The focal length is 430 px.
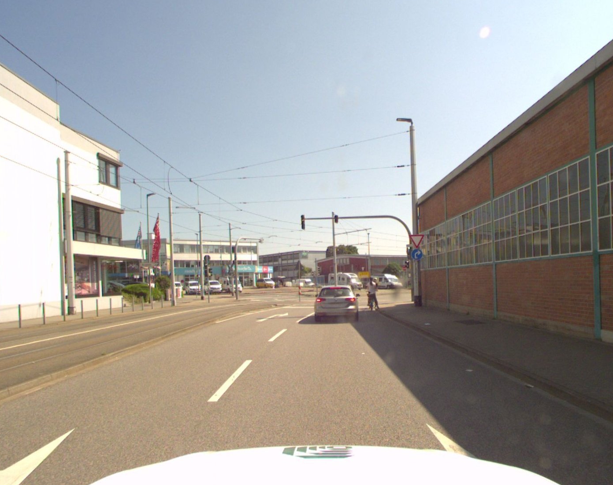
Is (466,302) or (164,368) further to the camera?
(466,302)

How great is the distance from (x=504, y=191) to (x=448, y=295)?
6598 millimetres

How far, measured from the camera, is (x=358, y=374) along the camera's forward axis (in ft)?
22.9

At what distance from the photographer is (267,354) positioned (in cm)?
923

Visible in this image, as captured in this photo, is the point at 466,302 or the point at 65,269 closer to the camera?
the point at 466,302

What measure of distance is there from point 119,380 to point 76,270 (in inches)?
919

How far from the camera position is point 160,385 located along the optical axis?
652 centimetres

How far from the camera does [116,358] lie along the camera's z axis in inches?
361

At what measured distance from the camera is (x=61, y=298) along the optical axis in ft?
79.0

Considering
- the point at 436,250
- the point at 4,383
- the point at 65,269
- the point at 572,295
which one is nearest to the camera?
the point at 4,383

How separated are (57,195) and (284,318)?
50.2ft

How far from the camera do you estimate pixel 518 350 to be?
8219mm

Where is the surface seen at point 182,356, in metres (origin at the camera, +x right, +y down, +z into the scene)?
(-2.74, 2.50, 9.29)

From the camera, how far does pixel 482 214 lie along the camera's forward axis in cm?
1459

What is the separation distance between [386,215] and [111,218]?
19.8m

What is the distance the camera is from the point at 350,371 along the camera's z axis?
732 cm

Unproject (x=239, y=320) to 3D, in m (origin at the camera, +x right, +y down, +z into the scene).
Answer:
(-3.04, 3.46, 18.98)

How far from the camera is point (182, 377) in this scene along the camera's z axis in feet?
22.8

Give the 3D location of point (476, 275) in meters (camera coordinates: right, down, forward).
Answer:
(6.07, 1.18, 15.15)

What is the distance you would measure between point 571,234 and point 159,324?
45.9 feet

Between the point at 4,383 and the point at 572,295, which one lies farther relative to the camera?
the point at 572,295

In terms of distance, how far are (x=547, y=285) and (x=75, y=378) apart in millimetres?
10454

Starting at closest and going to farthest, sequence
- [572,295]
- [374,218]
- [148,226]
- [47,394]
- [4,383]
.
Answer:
[47,394], [4,383], [572,295], [374,218], [148,226]
